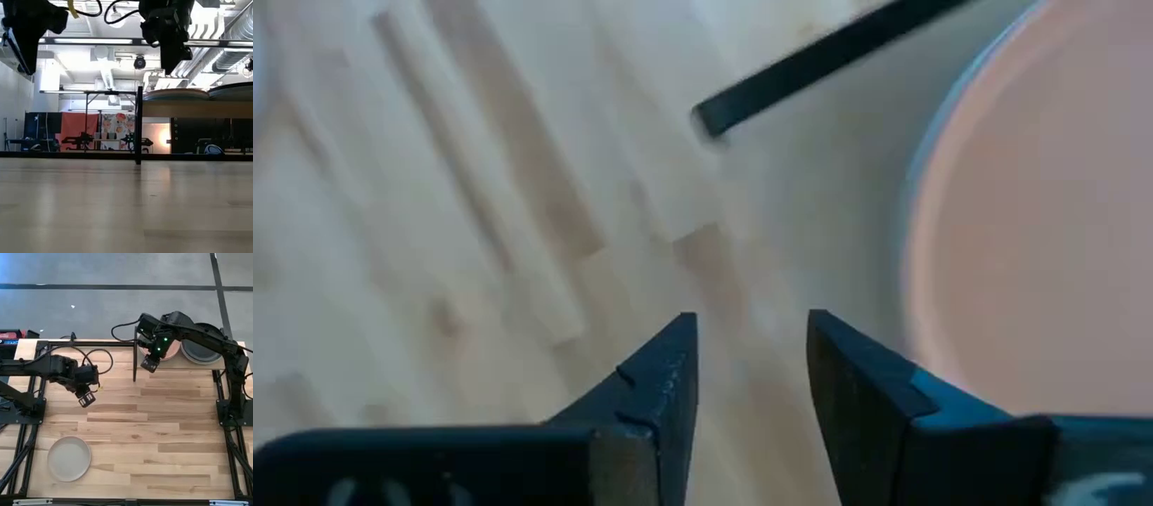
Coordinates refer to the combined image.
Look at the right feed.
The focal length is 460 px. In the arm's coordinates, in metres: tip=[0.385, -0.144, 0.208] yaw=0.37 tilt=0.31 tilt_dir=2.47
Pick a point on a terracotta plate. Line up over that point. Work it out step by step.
Terracotta plate: pixel (1041, 253)
Where the gripper would land: (775, 253)
Error right in the picture: about 0.096 m
Error up in the picture: about 0.014 m
Picture right, in the arm's axes = (cos(yaw), sin(yaw)) = (cos(0.37), sin(0.37)) = (0.932, 0.362)
Picture up, in the arm's axes = (-sin(yaw), cos(yaw)) = (-0.362, 0.932)
Move = error right * picture right + error up * picture up = 0.096 * (0.932, 0.362) + 0.014 * (-0.362, 0.932) = (0.084, 0.048) m
New position = tip + move = (0.385, -0.144) + (0.084, 0.048) = (0.469, -0.096) m
Distance to move = sqrt(0.084^2 + 0.048^2) = 0.097 m
Lined up to begin with (within 0.02 m)? 0.097 >= 0.02, so no
